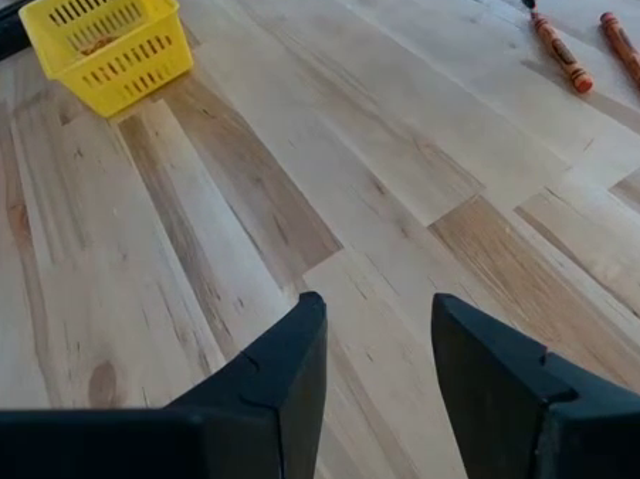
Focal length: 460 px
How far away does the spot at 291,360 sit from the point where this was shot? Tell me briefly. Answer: Looking through the camera, the spot at 291,360 is about 7.1 cm away.
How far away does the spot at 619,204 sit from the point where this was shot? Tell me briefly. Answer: Looking through the camera, the spot at 619,204 is about 23.7 cm away.
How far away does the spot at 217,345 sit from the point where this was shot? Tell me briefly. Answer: Looking through the camera, the spot at 217,345 is about 25.5 cm away.
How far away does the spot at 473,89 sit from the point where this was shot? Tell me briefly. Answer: Looking through the camera, the spot at 473,89 is about 31.1 cm away.
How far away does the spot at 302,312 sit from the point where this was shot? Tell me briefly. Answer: Looking through the camera, the spot at 302,312 is about 9.3 cm away.
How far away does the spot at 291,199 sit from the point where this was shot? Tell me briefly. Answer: Looking through the camera, the spot at 291,199 is about 29.9 cm away.
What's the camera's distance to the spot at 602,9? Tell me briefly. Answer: The distance between the lens and the spot at 602,9 is 32.3 cm.
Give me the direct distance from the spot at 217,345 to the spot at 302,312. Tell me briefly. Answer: The distance of the spot at 217,345 from the spot at 302,312 is about 17.5 cm.
